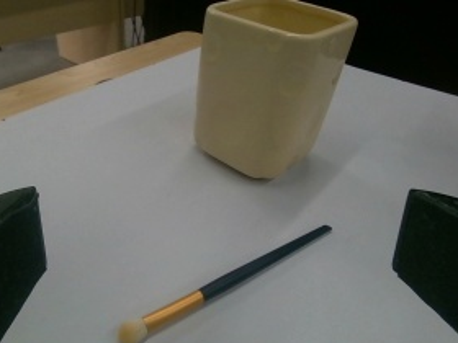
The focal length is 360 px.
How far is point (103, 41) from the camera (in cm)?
180.1
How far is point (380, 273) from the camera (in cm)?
21.7
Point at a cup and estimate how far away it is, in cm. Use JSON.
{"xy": [277, 41], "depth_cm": 20.6}
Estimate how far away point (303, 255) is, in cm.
22.5
